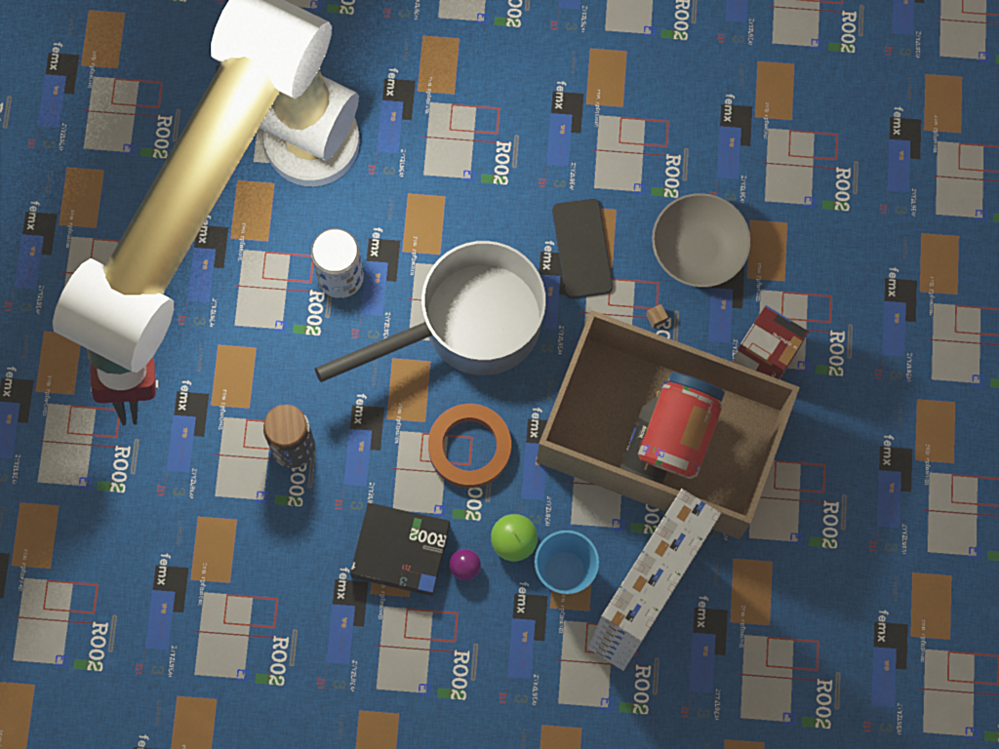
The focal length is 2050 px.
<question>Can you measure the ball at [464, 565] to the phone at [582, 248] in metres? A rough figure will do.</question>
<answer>0.5</answer>
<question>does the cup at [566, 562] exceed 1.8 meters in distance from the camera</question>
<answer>yes</answer>
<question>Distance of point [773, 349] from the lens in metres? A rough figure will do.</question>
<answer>2.8</answer>
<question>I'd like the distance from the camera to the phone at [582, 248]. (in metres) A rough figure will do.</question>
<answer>2.9</answer>
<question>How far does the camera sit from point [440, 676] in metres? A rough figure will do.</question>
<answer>2.8</answer>
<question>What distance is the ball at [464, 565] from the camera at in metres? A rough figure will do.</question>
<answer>2.8</answer>
